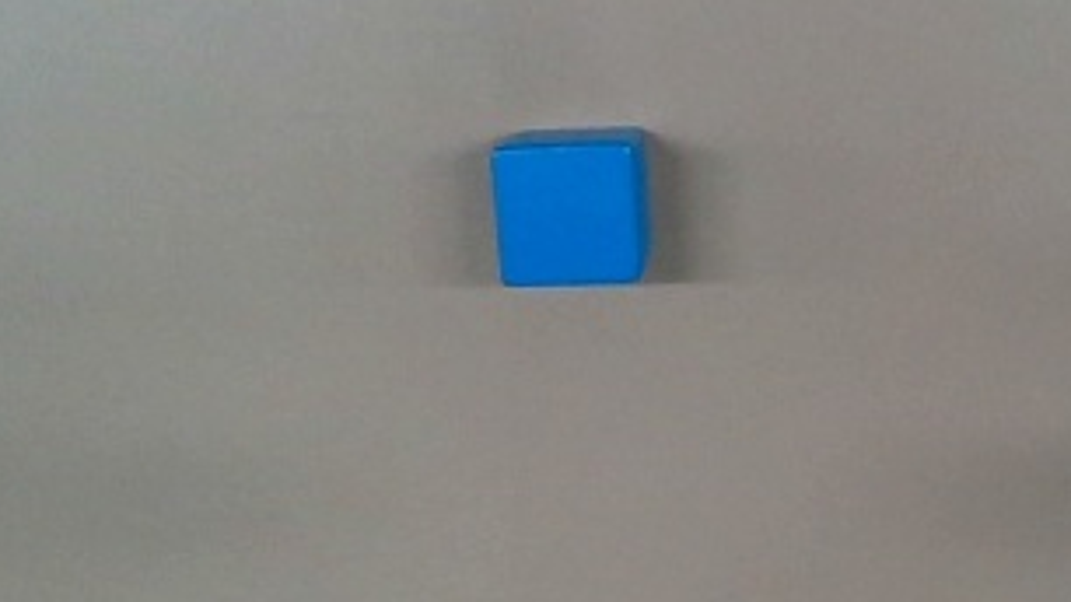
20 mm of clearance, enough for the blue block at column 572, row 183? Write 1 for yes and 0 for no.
0
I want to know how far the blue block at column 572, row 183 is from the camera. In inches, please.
About 18.5 in
